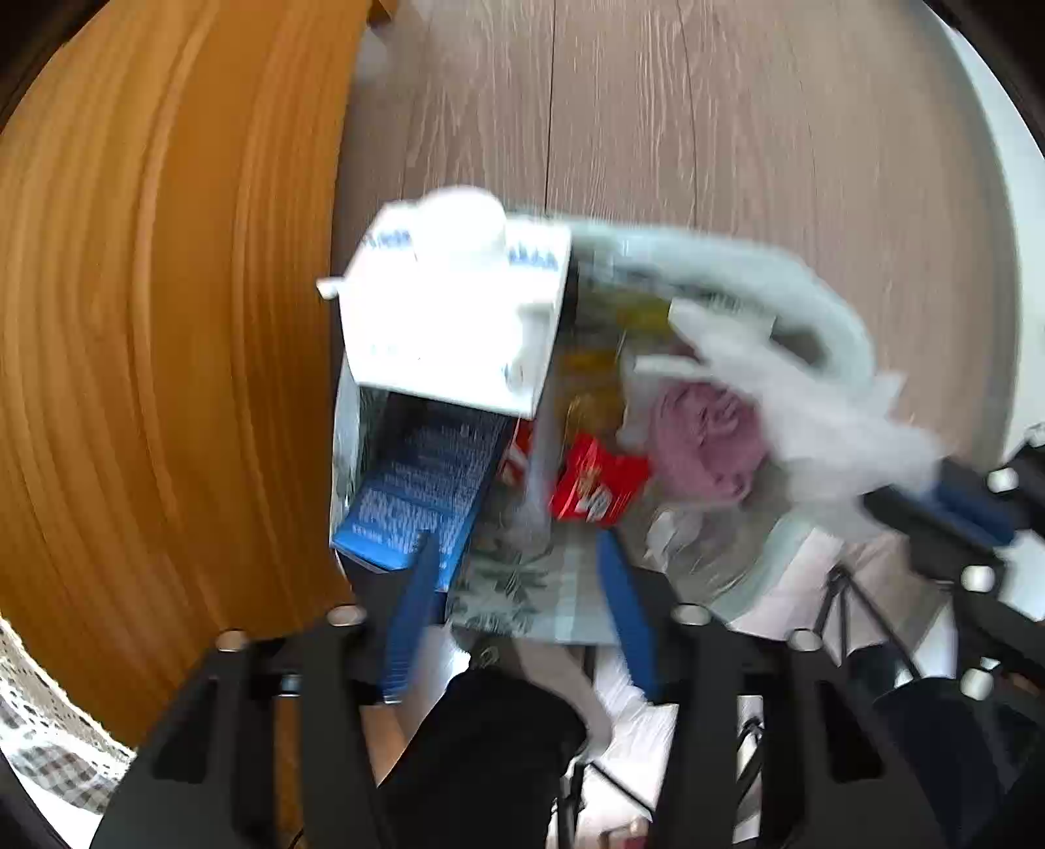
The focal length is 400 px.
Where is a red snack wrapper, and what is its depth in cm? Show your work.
Pixel: (596, 484)
Endpoints: (585, 521), (613, 453)
Size in the image = √((613 - 585)² + (521 - 453)²) = 74 px
Physical size ≈ 4.9 cm
Distance = focal length × physical size / size in the image = 400 × 4.9 / 74 = 26.5 cm
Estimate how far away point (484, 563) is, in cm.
25.6
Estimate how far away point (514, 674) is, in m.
0.37
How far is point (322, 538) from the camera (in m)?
0.35
